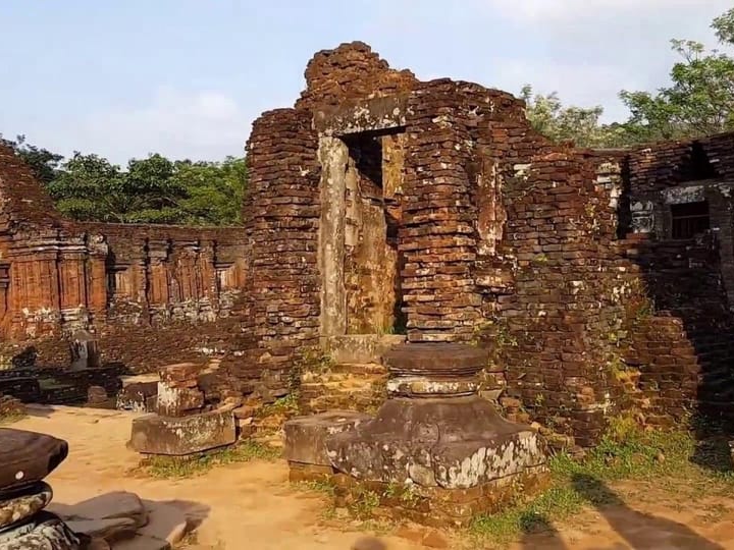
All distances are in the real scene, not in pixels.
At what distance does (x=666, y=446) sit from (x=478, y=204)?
3290mm

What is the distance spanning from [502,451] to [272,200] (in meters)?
4.79

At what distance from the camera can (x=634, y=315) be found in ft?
29.1

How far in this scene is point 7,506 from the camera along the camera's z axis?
369 cm

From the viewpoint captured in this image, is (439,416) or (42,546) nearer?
(42,546)

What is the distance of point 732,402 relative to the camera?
832 centimetres

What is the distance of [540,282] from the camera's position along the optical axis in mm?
8443

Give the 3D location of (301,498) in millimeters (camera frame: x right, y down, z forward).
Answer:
(-616, 2105, 7358)

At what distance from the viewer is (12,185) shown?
19.0m

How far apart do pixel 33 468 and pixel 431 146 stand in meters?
5.78

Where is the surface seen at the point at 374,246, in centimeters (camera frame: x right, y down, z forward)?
(11, -38, 1050)

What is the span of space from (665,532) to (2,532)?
4.48 meters

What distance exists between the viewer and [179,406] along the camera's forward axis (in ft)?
29.4

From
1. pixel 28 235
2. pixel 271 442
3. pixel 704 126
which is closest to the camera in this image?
pixel 271 442

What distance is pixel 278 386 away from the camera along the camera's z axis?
964 cm

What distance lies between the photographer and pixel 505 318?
8.61 metres

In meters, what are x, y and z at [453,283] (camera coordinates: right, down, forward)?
(0.94, 0.09, 8.43)

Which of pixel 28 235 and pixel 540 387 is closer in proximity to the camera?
pixel 540 387

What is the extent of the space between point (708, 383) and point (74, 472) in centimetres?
728

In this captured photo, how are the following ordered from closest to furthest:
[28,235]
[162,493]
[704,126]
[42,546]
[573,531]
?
[42,546], [573,531], [162,493], [28,235], [704,126]

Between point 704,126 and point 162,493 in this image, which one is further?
point 704,126

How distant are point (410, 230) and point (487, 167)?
118cm

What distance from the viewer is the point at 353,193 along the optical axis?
1014cm
